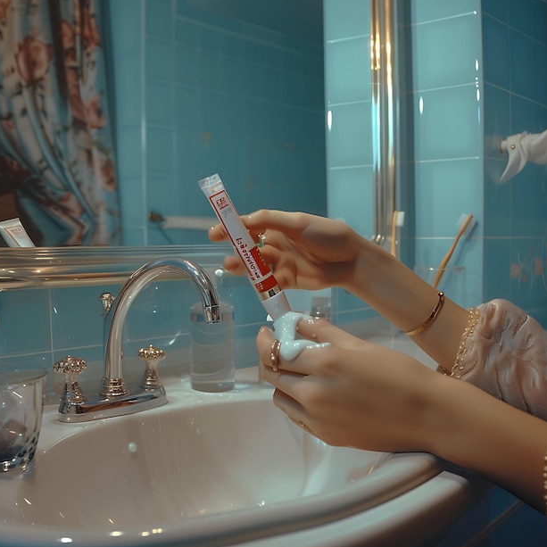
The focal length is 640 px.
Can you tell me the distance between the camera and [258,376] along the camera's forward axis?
3.02 feet

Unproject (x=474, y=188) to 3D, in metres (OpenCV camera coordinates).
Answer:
(0.39, -0.17, 1.25)

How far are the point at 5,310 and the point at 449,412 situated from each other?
0.49 metres

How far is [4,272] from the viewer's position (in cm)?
69

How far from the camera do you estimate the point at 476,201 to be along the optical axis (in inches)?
49.0

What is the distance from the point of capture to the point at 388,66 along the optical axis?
1.29 m

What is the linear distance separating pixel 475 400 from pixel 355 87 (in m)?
0.86

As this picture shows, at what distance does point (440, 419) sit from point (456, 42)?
974 millimetres

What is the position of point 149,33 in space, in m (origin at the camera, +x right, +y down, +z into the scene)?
(-0.17, -0.32, 0.86)

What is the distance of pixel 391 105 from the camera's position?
4.22 feet

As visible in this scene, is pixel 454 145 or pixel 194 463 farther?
pixel 454 145

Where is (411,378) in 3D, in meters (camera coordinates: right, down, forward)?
(0.11, 0.08, 0.51)

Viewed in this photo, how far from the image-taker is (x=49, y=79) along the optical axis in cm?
74

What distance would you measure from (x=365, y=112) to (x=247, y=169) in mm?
387

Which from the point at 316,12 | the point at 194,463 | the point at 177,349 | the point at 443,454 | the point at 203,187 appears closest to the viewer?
the point at 443,454

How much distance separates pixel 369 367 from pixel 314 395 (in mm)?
49

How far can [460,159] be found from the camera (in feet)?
4.14

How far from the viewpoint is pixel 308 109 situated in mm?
1124

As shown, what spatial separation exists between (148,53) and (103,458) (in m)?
0.52

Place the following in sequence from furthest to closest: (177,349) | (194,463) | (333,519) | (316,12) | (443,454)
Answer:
(316,12) > (177,349) > (194,463) > (443,454) > (333,519)

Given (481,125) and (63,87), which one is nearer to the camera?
(63,87)

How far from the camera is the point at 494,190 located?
1269 millimetres
